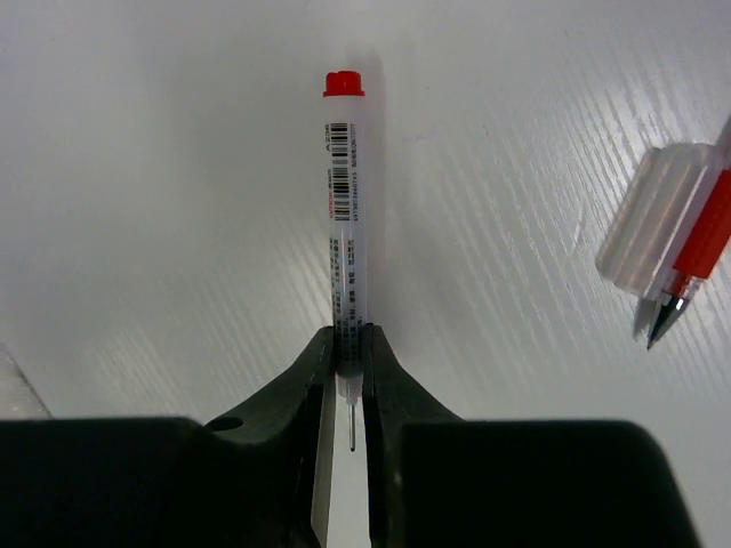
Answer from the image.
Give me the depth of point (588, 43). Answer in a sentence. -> Seen from the camera, point (588, 43) lies at a depth of 0.122 metres.
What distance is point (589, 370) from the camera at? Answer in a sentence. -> Looking through the camera, point (589, 370) is about 0.147 metres away.
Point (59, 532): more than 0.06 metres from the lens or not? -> No
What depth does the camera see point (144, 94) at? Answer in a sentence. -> Looking through the camera, point (144, 94) is about 0.149 metres away.
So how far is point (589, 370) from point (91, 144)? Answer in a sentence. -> The distance of point (589, 370) from point (91, 144) is about 0.187 metres.
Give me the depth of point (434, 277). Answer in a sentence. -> Looking through the camera, point (434, 277) is about 0.148 metres away.
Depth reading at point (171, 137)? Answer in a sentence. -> Point (171, 137) has a depth from the camera of 0.151 metres.
